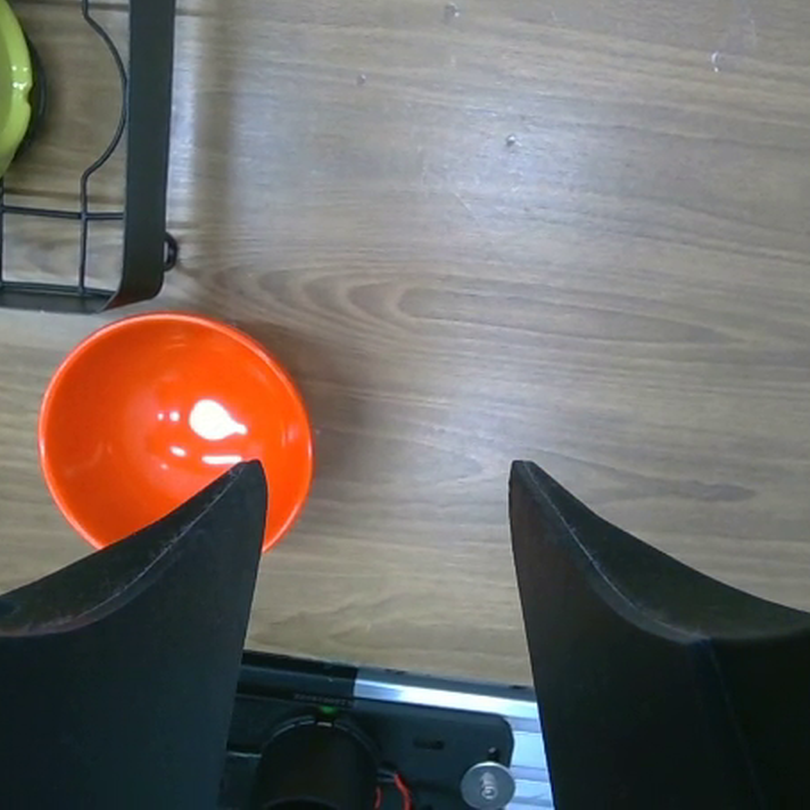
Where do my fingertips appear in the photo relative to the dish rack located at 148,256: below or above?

below

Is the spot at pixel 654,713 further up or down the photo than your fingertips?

down

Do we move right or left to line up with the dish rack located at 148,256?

left

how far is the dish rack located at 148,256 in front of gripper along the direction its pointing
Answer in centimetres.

14

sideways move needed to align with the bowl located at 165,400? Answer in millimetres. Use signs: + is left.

104

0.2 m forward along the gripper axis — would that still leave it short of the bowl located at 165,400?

no

